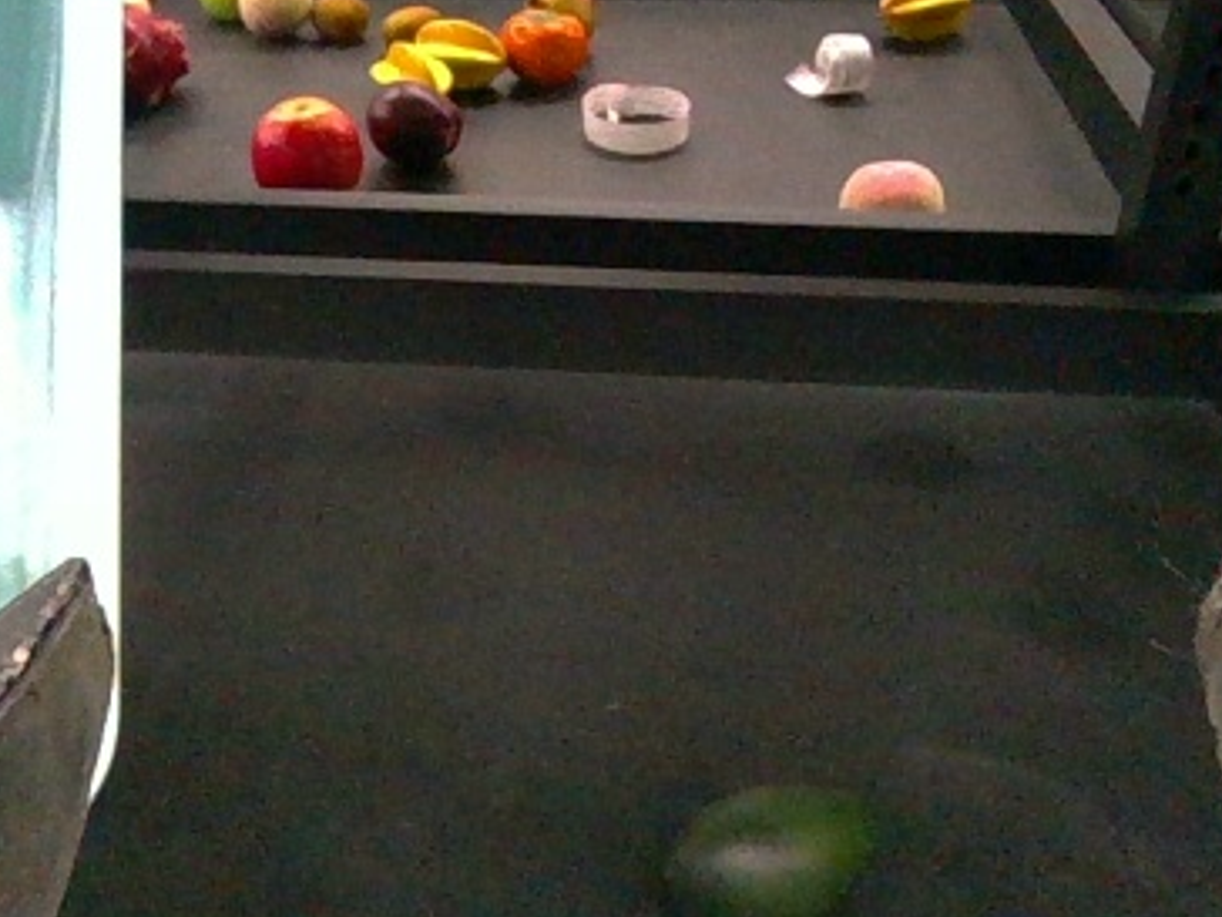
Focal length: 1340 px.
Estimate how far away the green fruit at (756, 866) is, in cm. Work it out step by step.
Physical size ≈ 7.8 cm
Endpoints: (666, 866), (861, 866)
Apparent size = 861 − 666 = 195 px
Depth = focal length × physical size ÷ apparent size = 1340 × 7.8 ÷ 195 = 53.6 cm
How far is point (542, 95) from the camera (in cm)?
129.8
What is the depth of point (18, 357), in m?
0.541
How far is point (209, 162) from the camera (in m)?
1.197
